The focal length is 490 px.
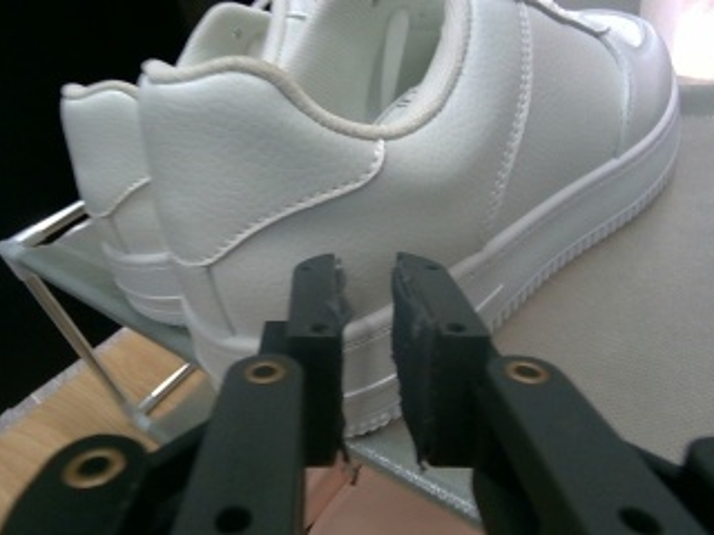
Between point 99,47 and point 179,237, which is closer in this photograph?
point 179,237

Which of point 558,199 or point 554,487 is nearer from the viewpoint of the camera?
point 554,487

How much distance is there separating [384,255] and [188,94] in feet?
0.186

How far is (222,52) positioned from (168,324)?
0.125m

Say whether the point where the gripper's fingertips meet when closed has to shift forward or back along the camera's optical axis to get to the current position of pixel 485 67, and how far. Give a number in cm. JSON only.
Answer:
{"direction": "forward", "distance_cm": 2.0}

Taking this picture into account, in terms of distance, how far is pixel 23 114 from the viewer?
0.973 metres

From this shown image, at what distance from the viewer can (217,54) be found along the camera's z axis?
0.217 meters

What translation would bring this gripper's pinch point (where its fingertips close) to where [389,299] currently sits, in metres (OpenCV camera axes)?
(0.006, 0.001, 0.001)

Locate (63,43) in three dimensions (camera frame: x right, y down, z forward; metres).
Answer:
(-0.628, -0.481, 0.991)

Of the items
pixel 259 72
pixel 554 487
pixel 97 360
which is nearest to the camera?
pixel 554 487

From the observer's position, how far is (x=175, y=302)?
0.180 meters

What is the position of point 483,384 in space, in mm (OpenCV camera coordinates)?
(19, 18, 74)

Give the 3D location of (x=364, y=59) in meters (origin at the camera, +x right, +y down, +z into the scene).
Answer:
(0.003, -0.086, 0.200)

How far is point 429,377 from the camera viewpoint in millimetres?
79

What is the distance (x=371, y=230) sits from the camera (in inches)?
4.19

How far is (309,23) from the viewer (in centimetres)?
18.0

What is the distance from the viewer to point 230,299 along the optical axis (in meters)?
0.112

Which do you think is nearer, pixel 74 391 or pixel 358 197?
pixel 358 197

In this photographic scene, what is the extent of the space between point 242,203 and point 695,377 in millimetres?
132

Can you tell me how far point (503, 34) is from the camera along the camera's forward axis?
0.135m

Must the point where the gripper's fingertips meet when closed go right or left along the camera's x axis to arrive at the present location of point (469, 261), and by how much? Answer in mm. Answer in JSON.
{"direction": "right", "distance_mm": 30}

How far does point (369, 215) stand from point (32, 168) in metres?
1.172

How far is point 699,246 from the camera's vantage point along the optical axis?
18.1 cm

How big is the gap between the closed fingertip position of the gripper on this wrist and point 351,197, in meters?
0.024

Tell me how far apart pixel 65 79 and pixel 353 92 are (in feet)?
3.572

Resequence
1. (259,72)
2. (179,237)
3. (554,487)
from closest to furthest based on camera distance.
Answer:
(554,487), (259,72), (179,237)

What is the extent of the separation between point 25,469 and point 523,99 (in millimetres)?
473
